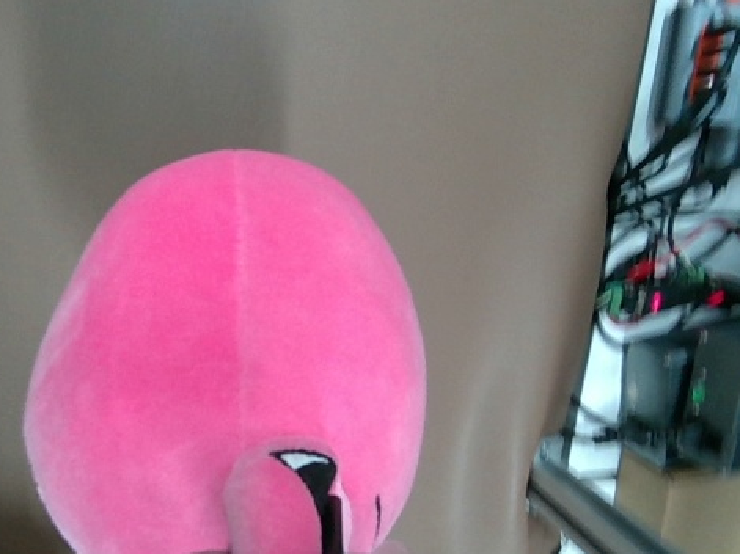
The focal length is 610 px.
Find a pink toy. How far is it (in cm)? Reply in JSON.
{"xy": [231, 344], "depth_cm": 15.9}
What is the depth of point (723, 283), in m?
0.600
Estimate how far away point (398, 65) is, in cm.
45.6
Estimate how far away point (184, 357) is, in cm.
15.8
